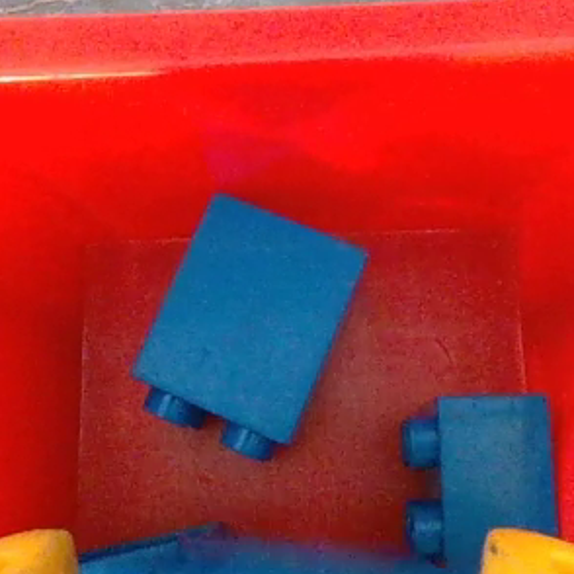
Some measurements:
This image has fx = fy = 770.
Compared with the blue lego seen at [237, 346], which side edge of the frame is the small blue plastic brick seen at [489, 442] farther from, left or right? Left
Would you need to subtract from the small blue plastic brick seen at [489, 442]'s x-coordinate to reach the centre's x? Yes
